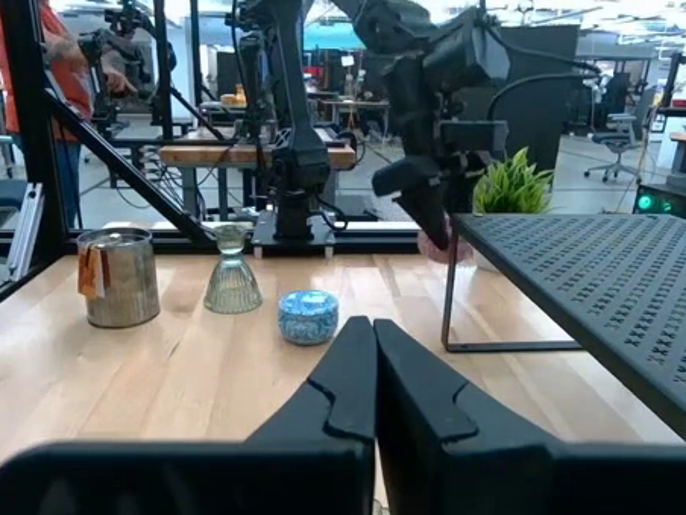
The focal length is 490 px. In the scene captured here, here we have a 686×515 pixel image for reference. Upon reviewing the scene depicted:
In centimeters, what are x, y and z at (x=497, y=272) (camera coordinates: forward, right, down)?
(71.4, 22.1, 2.2)

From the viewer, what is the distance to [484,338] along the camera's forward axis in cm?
52.6

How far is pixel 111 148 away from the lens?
680 mm

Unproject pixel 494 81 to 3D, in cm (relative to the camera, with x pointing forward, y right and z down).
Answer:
(50.4, 15.3, -17.8)

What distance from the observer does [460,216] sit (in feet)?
1.494

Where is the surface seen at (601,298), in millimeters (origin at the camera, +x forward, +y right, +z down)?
(283, 147, 23)

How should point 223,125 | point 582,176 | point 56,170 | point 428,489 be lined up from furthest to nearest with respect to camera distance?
point 582,176
point 223,125
point 56,170
point 428,489

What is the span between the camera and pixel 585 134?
4.607 metres

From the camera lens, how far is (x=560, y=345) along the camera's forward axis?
1.678 feet

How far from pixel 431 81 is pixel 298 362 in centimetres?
32.6

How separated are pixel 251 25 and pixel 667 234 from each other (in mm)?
625

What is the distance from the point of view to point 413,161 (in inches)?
19.99

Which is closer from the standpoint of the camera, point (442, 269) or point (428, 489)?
point (428, 489)

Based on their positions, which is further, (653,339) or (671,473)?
(653,339)

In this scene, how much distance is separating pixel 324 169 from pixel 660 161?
3.855 m

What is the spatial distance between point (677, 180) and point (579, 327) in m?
3.955

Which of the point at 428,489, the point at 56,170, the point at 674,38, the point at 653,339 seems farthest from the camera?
the point at 674,38

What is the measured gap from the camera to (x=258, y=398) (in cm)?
40.9

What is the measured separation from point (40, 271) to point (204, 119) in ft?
4.905

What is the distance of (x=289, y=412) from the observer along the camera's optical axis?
0.215 ft

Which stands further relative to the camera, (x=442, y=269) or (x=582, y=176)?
(x=582, y=176)

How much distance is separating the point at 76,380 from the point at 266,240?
36.6 cm

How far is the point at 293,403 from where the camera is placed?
0.068 m
